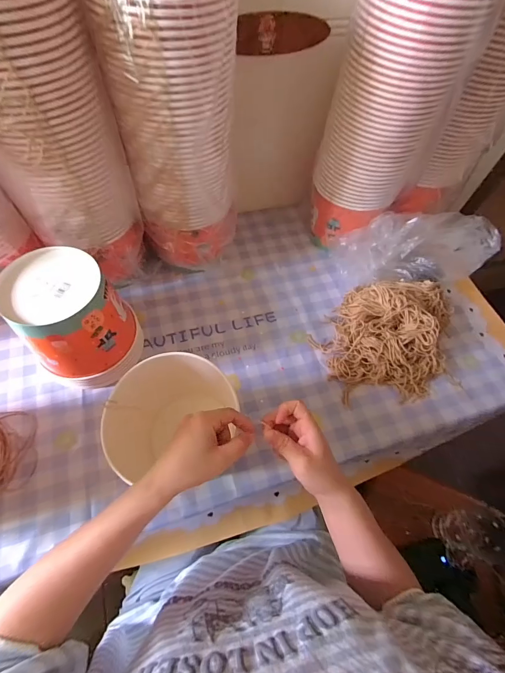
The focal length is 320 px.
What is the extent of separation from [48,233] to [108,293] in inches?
5.45

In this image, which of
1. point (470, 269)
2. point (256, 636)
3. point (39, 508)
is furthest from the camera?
point (470, 269)

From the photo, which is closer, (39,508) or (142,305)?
(39,508)

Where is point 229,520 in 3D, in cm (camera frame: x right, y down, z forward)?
(-3.9, 31.0, 54.2)

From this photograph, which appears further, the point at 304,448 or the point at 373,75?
the point at 373,75

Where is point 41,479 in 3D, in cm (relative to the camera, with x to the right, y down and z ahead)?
(-30.6, 20.7, 46.7)

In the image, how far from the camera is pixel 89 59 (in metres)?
0.354

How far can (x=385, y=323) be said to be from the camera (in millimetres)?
567

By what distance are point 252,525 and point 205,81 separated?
0.634m

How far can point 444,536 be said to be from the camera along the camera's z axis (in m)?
0.704

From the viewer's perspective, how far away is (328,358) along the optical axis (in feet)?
1.904

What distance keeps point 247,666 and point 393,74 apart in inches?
25.44

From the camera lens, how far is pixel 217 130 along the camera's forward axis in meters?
0.427

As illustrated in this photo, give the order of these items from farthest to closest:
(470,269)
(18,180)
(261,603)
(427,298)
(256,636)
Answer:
(470,269)
(427,298)
(18,180)
(261,603)
(256,636)

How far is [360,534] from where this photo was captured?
0.369 meters

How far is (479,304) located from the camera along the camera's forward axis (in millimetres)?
675

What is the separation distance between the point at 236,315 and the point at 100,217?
0.278 m

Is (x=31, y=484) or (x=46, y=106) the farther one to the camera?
(x=31, y=484)

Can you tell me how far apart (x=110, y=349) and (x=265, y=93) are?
2.333 feet

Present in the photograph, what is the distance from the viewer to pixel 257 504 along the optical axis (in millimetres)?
550

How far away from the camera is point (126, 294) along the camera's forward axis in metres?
0.635

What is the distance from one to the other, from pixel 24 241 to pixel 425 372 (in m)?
0.683

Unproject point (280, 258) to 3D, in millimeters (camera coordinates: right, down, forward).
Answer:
(62, -170, 705)
